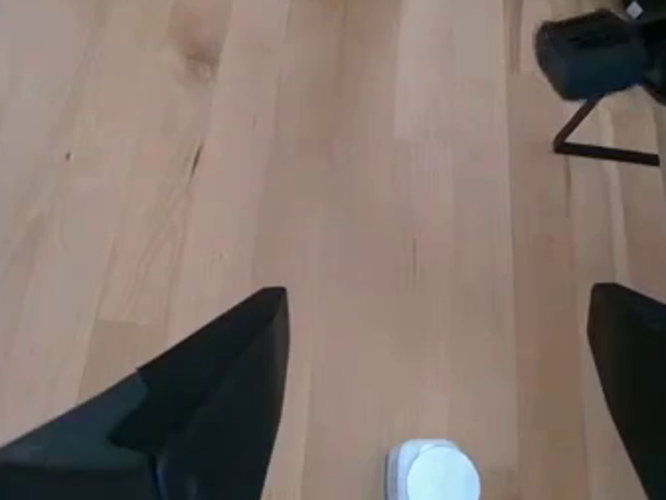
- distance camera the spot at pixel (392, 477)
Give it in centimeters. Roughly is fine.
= 37
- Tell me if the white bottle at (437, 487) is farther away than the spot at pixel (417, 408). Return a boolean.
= false
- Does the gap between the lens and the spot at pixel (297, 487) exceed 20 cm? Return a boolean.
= true
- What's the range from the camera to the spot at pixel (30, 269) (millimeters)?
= 439
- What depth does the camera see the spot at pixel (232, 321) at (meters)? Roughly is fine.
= 0.09
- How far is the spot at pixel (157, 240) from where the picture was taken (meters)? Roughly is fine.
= 0.45
